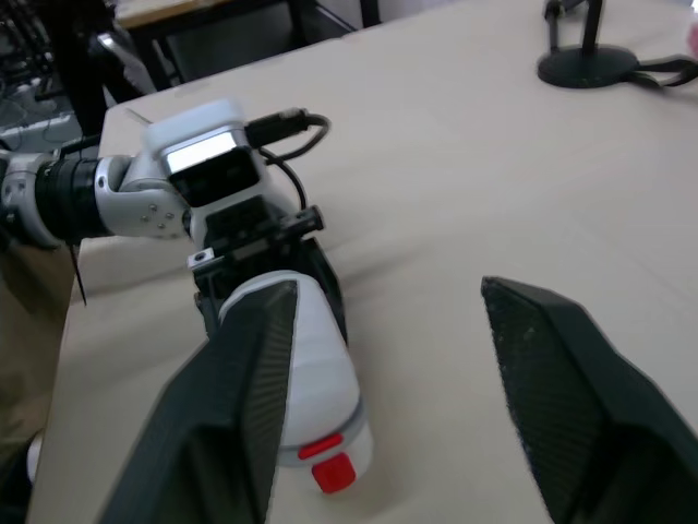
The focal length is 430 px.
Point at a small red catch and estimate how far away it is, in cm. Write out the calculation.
Pixel: (326, 464)
Edges: (317, 482), (353, 465)
Size in pixels = √((353 - 317)² + (482 - 465)²) = 40 px
True size ≈ 1.6 cm
Distance = focal length × true size / size in pixels = 430 × 1.6 / 40 = 17.2 cm
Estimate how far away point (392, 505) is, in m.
0.186
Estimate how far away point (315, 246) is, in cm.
23.8
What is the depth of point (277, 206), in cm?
24.1
